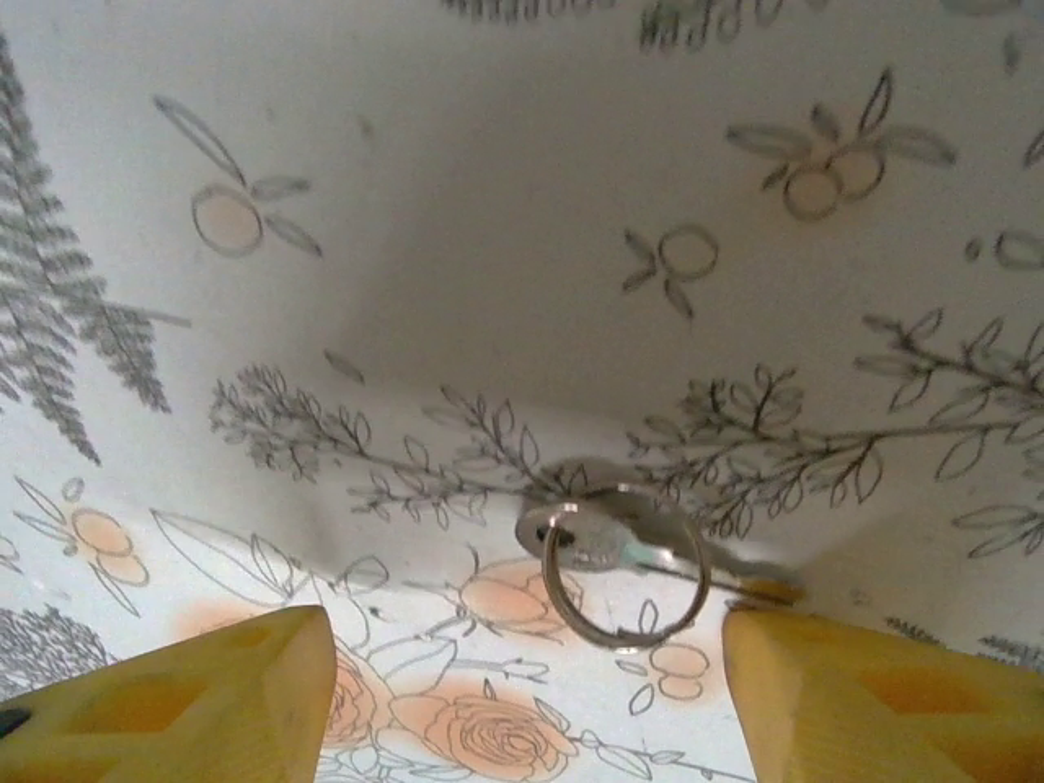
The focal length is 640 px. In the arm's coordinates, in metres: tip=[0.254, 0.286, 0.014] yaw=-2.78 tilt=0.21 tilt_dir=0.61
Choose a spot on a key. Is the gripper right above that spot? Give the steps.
Key: at (628, 557)
Going straight down, the gripper lands at: (540, 611)
Offset right in the image ≈ 0.013 m
Offset up in the image ≈ 0.013 m
Image right, in the arm's axes = (cos(yaw), sin(yaw)) = (cos(-2.78), sin(-2.78)) = (-0.935, -0.354)
Image up, in the arm's axes = (-sin(yaw), cos(yaw)) = (0.354, -0.935)
Move = offset right * image right + offset up * image up = 0.013 * (-0.935, -0.354) + 0.013 * (0.354, -0.935) = (-0.008, -0.017) m
Target = tip + move = (0.254, 0.286) + (-0.008, -0.017) = (0.246, 0.269) m
Distance to move = sqrt((-0.008)^2 + (-0.017)^2) = 0.019 m
Lined up (within 0.02 m)? 0.019 < 0.02, so yes
